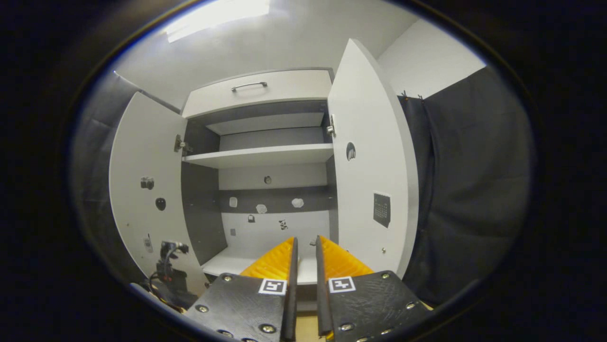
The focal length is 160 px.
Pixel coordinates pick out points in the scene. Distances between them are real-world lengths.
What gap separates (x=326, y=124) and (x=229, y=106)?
314 mm

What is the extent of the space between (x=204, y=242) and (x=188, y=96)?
624mm

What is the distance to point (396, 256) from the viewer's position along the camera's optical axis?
117 millimetres

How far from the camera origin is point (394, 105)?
12.3 centimetres

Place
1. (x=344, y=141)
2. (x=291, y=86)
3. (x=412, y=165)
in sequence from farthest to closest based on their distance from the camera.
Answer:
(x=291, y=86)
(x=344, y=141)
(x=412, y=165)

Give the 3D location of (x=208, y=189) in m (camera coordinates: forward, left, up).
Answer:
(0.542, 0.397, -0.068)

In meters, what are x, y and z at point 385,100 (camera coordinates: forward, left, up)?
(0.131, -0.088, 0.091)

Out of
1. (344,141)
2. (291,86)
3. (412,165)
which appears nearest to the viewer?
(412,165)

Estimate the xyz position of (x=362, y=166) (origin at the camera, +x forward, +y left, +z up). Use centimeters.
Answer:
(22.4, -8.9, 1.5)

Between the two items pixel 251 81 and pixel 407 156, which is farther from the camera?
pixel 251 81

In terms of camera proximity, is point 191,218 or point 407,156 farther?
point 191,218

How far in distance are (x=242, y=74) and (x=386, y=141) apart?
537mm

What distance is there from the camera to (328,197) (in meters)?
0.638

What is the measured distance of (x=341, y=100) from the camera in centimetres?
28.0

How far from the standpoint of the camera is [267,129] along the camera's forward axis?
643 millimetres

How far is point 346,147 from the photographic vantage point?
289mm

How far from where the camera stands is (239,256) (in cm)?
52.1

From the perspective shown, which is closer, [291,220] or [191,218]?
[191,218]

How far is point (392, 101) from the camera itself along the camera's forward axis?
123 millimetres

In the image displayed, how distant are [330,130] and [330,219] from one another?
0.404 meters

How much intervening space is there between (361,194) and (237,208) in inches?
22.81

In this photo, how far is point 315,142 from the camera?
0.646m

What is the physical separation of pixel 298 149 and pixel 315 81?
10.25 inches
